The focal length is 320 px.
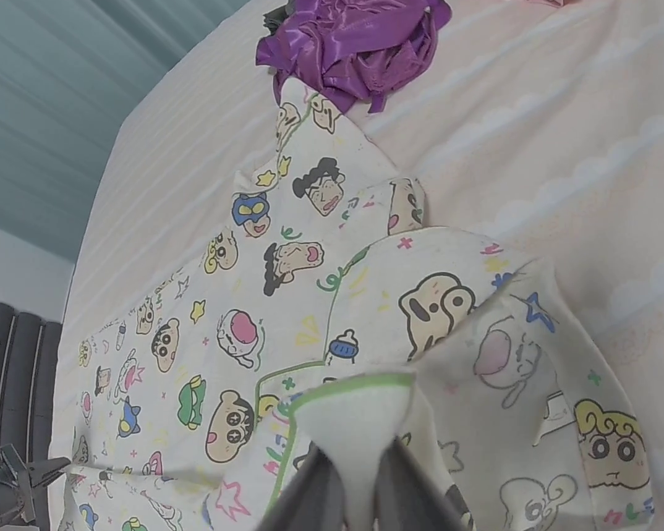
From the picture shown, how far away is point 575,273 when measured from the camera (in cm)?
14.3

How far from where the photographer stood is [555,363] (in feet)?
0.43

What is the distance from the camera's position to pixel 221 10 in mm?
1095

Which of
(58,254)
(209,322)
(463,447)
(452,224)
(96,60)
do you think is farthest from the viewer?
(58,254)

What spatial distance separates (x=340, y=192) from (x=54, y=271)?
2.48 metres

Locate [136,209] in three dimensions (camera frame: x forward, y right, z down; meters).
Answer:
(0.538, -0.360, -0.103)

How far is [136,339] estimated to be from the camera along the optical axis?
358 mm

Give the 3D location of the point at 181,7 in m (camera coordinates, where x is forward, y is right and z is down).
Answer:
(1.042, -0.636, -1.060)

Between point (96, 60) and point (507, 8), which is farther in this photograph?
point (96, 60)

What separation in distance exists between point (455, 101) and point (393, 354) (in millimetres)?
210

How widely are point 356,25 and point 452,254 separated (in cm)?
24.5

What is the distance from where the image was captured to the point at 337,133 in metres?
0.26

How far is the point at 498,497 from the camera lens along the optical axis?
11.6cm

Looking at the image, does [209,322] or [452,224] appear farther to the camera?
[209,322]

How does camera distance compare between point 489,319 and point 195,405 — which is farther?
point 195,405

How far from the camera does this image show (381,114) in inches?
10.99

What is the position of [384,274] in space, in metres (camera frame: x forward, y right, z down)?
(0.174, 0.029, 0.005)

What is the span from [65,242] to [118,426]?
2.23m

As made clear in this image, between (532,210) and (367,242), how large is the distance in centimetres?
10.3

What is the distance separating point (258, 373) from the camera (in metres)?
0.23

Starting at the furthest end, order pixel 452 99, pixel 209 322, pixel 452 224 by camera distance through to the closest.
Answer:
1. pixel 209 322
2. pixel 452 99
3. pixel 452 224

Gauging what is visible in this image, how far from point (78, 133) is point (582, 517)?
2045 mm

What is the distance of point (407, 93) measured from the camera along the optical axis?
273 mm
